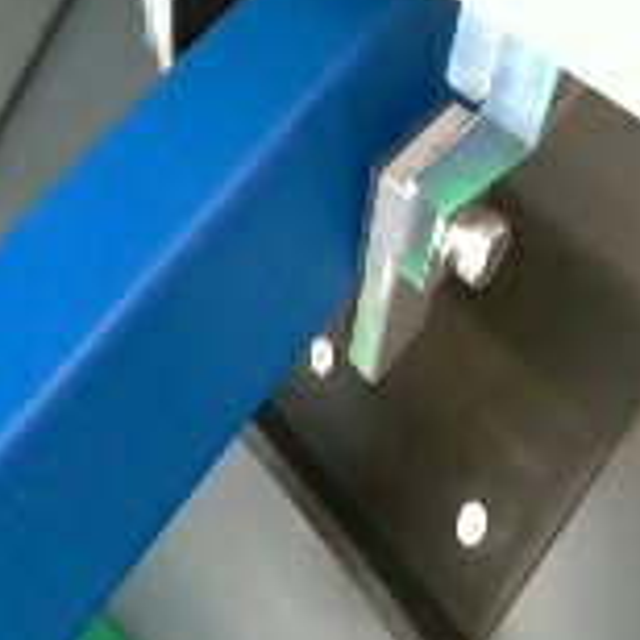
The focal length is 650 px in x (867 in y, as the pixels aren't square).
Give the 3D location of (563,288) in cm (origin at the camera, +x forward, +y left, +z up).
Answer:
(25.1, -8.9, 0.8)

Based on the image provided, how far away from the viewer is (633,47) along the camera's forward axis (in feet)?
0.23

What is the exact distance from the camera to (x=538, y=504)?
0.774 feet

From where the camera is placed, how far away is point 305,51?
4.95 inches

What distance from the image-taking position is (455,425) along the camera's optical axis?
0.819 feet

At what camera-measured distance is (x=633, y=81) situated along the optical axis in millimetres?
71

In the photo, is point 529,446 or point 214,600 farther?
point 214,600

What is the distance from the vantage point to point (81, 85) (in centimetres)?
35.5

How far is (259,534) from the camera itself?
27.5 centimetres

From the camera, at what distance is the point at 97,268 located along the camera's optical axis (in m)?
0.10

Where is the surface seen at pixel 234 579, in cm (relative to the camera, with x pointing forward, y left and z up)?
(27.5, 3.7, -8.4)

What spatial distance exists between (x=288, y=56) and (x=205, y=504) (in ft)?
0.64

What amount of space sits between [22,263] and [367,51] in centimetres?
7.0

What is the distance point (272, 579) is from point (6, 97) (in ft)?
0.84

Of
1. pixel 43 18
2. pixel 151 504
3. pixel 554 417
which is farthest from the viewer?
pixel 43 18

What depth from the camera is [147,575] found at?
0.29 m

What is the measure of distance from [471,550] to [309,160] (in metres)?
0.16

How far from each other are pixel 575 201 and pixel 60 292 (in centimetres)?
21.2

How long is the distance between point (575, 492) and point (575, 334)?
4.2cm

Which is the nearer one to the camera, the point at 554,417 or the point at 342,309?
the point at 554,417

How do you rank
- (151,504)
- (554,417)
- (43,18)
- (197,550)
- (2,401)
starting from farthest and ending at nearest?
(43,18), (197,550), (554,417), (151,504), (2,401)

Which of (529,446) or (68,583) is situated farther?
(529,446)

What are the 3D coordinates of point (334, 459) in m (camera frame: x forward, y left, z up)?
(0.262, -0.005, -0.042)
